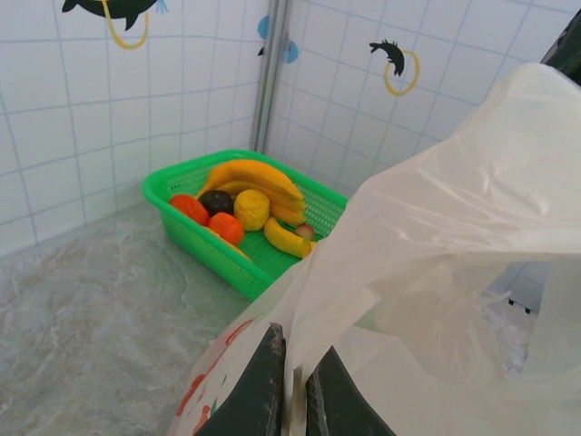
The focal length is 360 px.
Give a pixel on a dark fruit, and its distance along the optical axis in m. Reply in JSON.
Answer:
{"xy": [217, 202], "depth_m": 0.618}

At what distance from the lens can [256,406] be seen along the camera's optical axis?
61 mm

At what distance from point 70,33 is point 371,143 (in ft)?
1.825

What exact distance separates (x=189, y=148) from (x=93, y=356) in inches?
17.85

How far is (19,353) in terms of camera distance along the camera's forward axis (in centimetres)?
39.8

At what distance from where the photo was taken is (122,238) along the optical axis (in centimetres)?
58.4

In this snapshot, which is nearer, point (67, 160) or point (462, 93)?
point (67, 160)

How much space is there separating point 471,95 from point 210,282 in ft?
1.792

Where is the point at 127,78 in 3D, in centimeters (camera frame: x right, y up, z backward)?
(-25.8, 22.5, -56.2)

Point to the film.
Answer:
(427, 264)

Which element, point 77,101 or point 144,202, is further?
point 144,202

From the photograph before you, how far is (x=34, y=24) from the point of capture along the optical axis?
0.434 meters

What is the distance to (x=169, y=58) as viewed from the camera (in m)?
0.607

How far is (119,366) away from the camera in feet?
1.338

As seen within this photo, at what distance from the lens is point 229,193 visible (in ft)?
2.159

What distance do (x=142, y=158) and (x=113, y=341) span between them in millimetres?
352

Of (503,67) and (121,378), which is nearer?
(121,378)

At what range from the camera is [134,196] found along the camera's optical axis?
2.241 ft

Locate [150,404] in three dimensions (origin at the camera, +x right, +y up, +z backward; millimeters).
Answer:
(-150, -199, -380)
